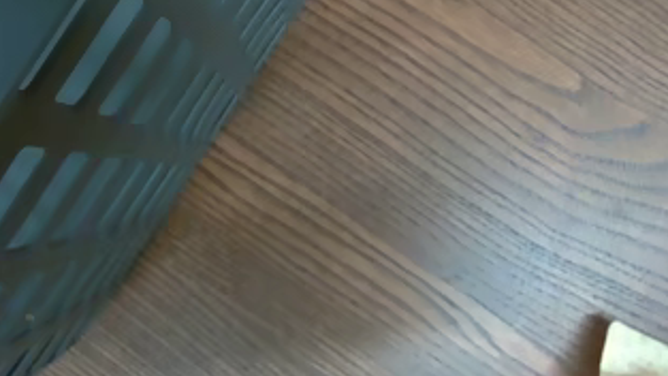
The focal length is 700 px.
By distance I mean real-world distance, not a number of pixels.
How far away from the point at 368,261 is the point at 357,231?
16mm

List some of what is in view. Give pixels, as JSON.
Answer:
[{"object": "grey basket", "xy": [11, 95]}]

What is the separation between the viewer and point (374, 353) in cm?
34.1

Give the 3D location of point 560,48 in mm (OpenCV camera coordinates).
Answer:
(113, -70, 341)

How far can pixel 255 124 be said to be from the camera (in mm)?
347

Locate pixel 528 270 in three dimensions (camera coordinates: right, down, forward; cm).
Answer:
(9.6, 4.1, 33.8)

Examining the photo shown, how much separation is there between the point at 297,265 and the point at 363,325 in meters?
0.044

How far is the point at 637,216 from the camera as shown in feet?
1.102

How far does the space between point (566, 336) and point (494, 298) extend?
0.041 metres

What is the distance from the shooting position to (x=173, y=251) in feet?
1.141

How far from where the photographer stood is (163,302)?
0.347 meters

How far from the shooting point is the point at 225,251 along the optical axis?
0.346m

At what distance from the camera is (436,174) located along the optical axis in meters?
0.342

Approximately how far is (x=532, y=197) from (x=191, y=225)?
0.556 feet

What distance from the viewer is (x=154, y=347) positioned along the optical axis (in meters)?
0.347
